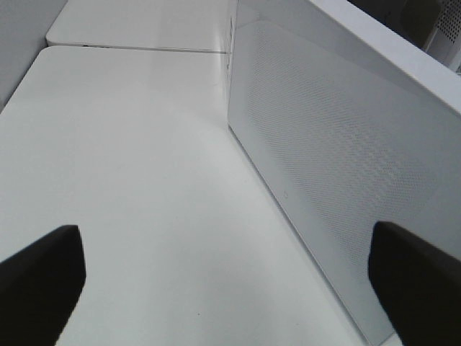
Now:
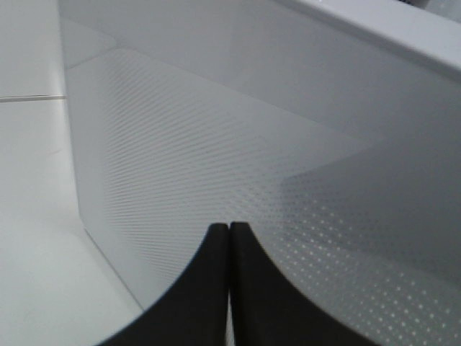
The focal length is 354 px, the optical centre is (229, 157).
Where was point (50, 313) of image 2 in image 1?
[199, 155]
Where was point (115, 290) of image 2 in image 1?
[232, 153]
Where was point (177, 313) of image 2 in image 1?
on the gripper
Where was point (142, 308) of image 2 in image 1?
[245, 164]
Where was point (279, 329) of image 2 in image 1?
on the gripper
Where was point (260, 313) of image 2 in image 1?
on the gripper
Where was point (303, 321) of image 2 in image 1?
on the gripper
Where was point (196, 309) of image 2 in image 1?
on the gripper
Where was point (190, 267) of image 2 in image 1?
on the gripper
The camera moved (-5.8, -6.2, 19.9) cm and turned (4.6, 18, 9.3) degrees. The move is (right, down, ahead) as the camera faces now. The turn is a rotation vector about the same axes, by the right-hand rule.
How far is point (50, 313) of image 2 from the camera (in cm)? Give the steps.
In image 1: (199, 155)
Lens distortion: small
Without the rotation = (199, 155) rotated by (-4.6, -18, -9.3) degrees = (83, 199)
Shift in y = 199 - 313 = -114 px
Pixels from centre = 199 - 157 = 42 px
Depth = (focal length * move down - pixels from centre * move ahead) / shift = (354 * (-6.2) - 42 * 19.9) / (-114) = (-2194.8 - 835.8) / (-114) = -3030.6 / (-114) = 26.6 cm
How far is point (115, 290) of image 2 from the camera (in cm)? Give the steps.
In image 1: (232, 153)
Lens distortion: small
Without the rotation = (232, 153) rotated by (-4.6, -18, -9.3) degrees = (119, 191)
Shift in y = 191 - 290 = -99 px
Pixels from centre = 191 - 157 = 34 px
Depth = (focal length * move down - pixels from centre * move ahead) / shift = (354 * (-6.2) - 34 * 19.9) / (-99) = (-2194.8 - 676.6) / (-99) = -2871.4 / (-99) = 29.0 cm
